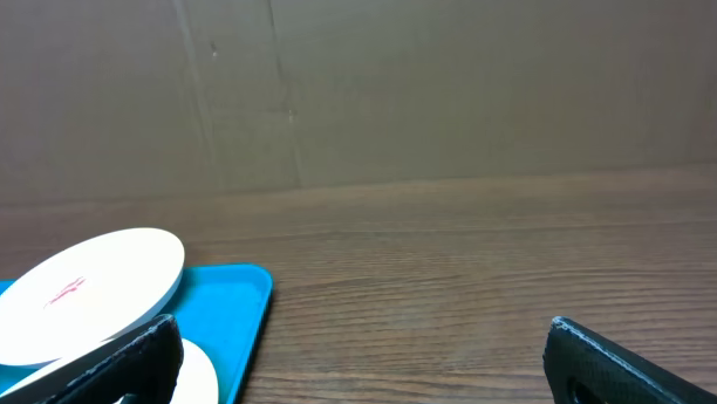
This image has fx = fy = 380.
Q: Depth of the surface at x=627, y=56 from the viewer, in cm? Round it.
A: 51 centimeters
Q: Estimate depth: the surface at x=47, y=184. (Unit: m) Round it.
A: 0.68 meters
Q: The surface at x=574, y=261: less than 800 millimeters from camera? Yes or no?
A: yes
